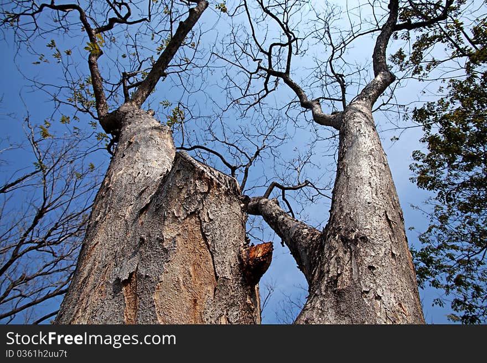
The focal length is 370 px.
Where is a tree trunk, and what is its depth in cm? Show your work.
Pixel: (353, 237)
Endpoints: (347, 106), (358, 322)
Size in the image = √((358 - 347)² + (322 - 106)²) = 216 px
Actual size ≈ 260.0 cm
Depth = focal length × actual size / size in the image = 370 × 260.0 / 216 = 445.4 cm
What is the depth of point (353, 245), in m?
4.258
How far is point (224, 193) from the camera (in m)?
4.349
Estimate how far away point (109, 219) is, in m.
4.679
